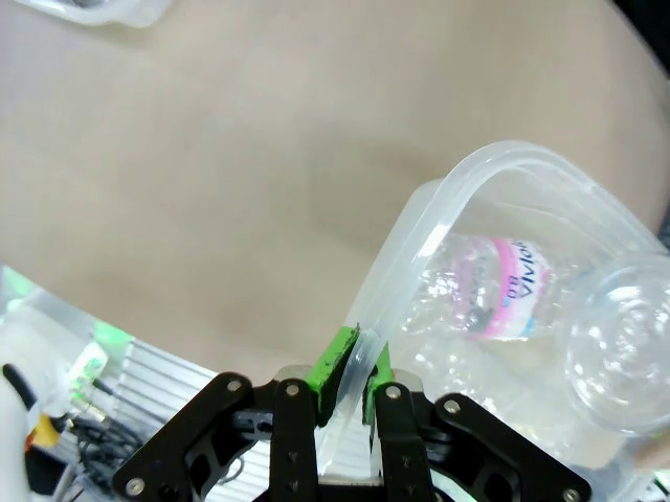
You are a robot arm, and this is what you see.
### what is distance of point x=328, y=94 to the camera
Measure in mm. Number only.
303

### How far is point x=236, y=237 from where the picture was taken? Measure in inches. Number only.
13.0

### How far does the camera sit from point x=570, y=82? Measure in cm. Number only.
32.3

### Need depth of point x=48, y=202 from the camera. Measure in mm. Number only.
292

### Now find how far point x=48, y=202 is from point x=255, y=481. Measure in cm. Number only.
58.2

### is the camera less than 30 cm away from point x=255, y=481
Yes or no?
no

